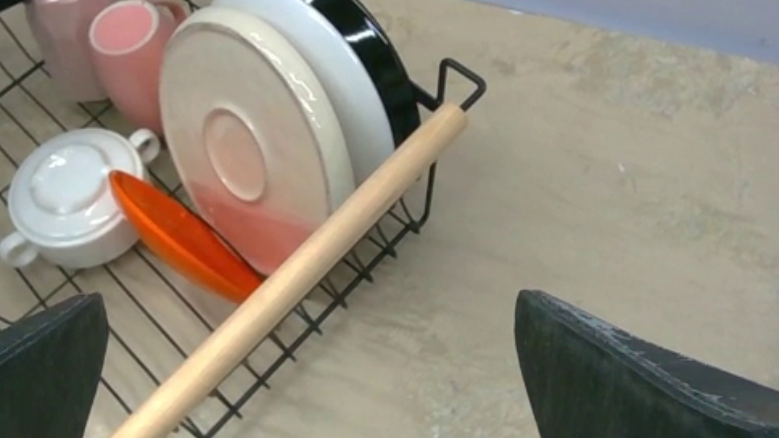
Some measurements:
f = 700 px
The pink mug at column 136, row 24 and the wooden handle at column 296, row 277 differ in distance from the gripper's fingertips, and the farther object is the pink mug.
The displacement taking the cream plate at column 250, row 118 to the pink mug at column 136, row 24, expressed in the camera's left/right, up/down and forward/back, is 9.8 cm to the left, 7.5 cm up and 7.8 cm forward.
